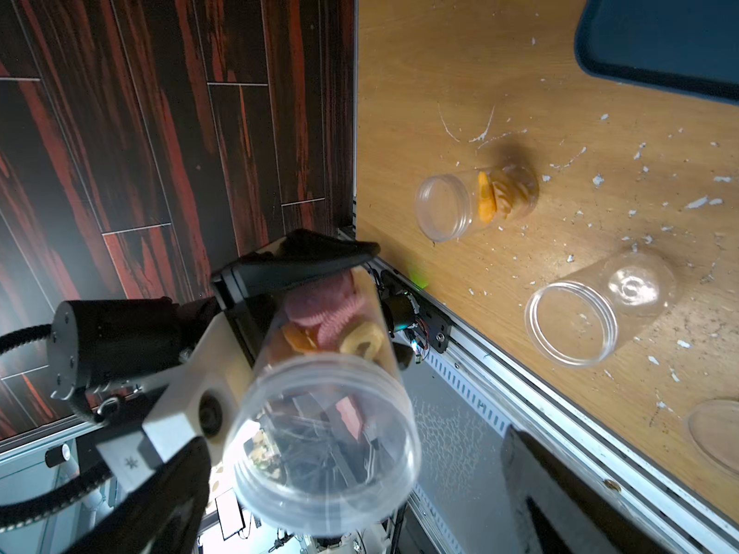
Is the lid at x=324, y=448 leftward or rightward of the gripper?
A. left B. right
A
